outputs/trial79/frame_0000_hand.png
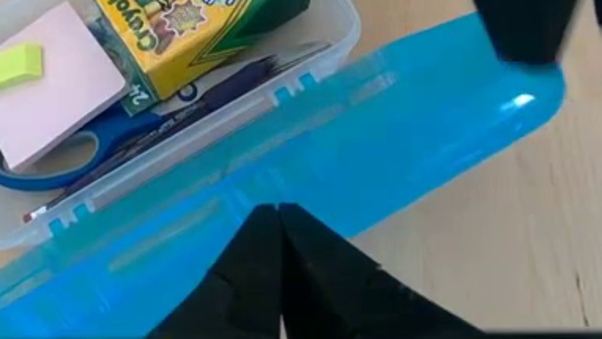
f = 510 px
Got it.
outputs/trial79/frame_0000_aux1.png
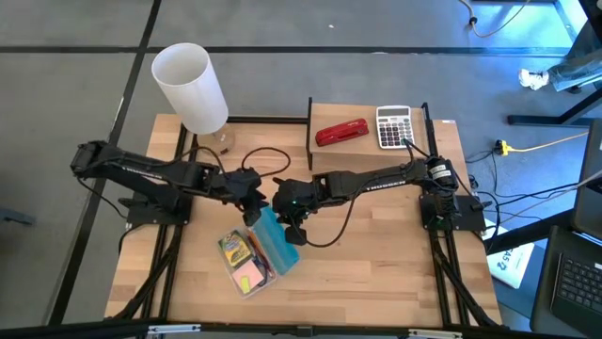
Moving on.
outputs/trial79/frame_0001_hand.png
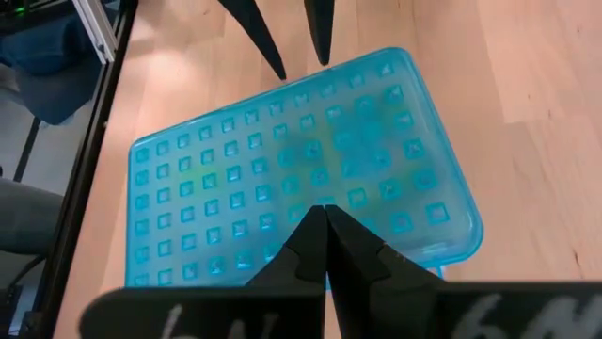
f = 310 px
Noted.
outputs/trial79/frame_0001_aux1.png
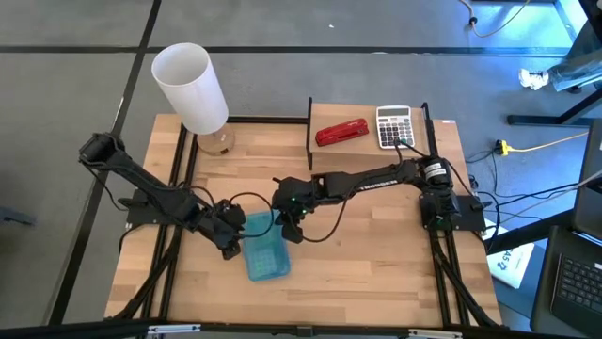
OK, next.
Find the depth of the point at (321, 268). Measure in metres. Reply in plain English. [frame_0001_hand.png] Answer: Around 0.064 meters.
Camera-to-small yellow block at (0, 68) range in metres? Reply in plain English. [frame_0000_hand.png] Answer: It's 0.251 meters away.
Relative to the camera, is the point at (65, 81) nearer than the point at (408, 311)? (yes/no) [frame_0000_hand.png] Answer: no
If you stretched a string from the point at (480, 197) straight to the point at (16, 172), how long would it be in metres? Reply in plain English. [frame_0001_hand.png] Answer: About 2.072 meters.
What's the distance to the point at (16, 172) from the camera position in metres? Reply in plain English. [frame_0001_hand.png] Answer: It's roughly 1.560 meters from the lens.
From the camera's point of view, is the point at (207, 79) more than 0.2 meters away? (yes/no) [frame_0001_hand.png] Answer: yes
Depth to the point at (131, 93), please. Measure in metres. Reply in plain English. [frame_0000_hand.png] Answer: I'd say 0.251 meters.
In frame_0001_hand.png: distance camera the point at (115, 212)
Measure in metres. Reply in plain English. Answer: Looks like 0.292 meters.
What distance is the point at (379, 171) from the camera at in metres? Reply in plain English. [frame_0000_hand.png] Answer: The point at (379, 171) sits about 0.122 meters away.
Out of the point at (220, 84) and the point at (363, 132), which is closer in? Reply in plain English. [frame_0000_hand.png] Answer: It looks like the point at (363, 132) is nearer.
